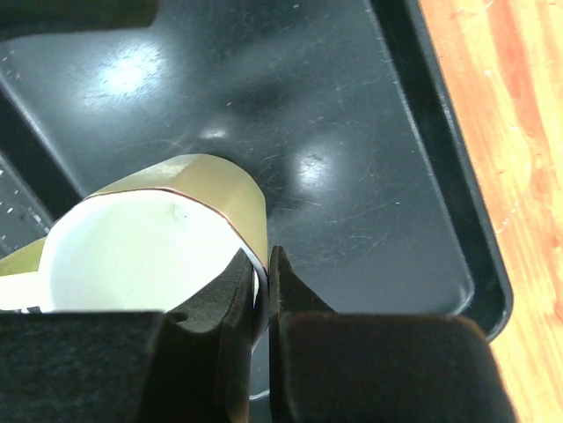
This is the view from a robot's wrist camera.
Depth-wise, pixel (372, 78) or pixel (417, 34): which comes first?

Pixel (417, 34)

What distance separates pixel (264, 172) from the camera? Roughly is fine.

About 220 mm

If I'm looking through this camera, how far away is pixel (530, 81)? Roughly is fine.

About 204 mm

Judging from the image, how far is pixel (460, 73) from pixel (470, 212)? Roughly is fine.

About 84 mm

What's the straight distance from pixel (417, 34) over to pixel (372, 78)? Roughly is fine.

About 34 mm

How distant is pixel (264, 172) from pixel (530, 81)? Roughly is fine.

About 171 mm

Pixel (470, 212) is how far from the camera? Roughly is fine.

About 212 mm

